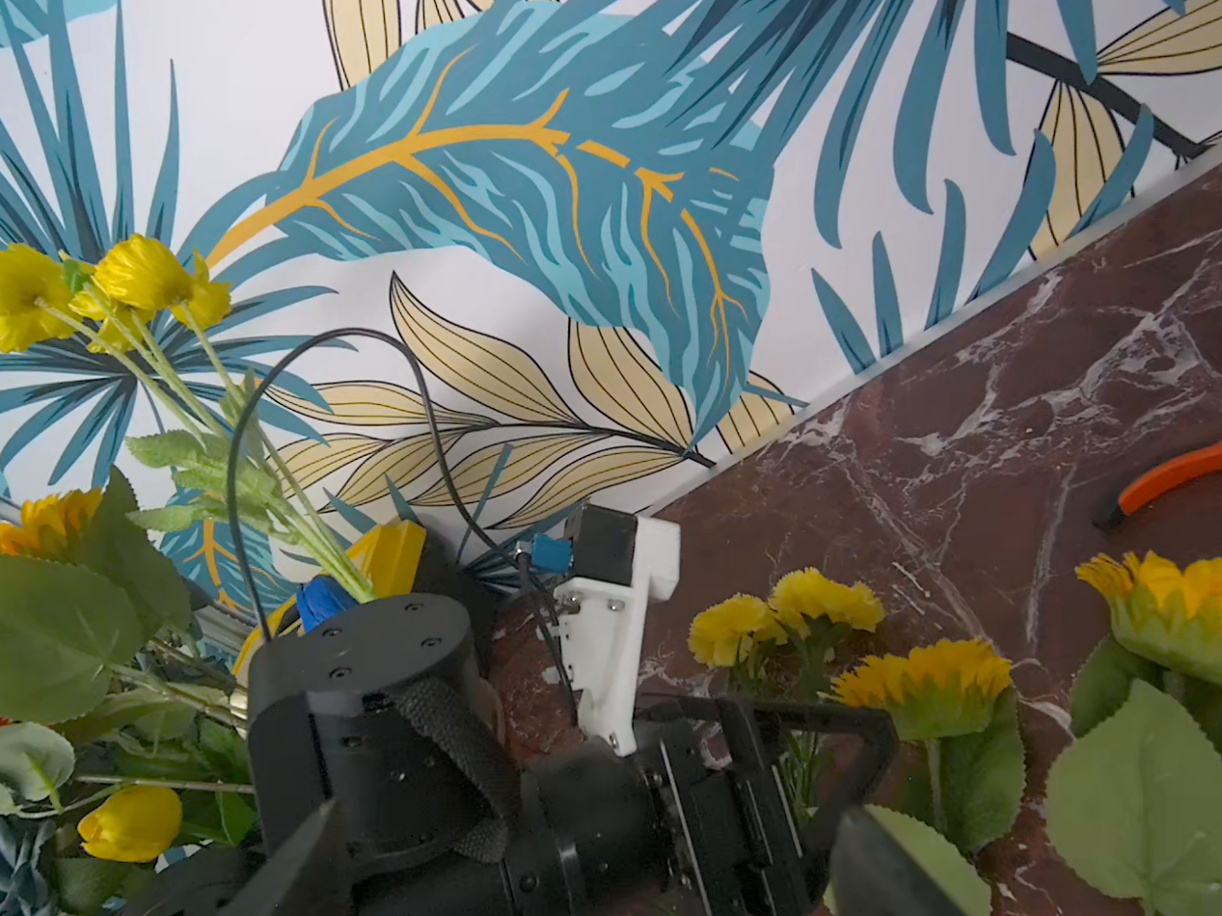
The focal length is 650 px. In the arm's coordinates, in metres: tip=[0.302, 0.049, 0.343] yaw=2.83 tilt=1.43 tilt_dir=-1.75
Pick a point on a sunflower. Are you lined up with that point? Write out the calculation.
Sunflower: pixel (1207, 621)
Spot straight below the gripper: below the picture
Offset right in the picture ≈ 0.112 m
Offset up in the picture ≈ 0.140 m
Picture right, in the arm's axes = (cos(yaw), sin(yaw)) = (cos(2.83), sin(2.83)) = (-0.952, 0.307)
Picture up, in the arm's axes = (-sin(yaw), cos(yaw)) = (-0.307, -0.952)
Move = offset right * picture right + offset up * picture up = 0.112 * (-0.952, 0.307) + 0.140 * (-0.307, -0.952) = (-0.150, -0.099) m
Target = tip + move = (0.302, 0.049) + (-0.150, -0.099) = (0.152, -0.050) m
Length of the move = sqrt((-0.150)^2 + (-0.099)^2) = 0.180 m
Lined up (within 0.02 m)? 0.180 >= 0.02, so no
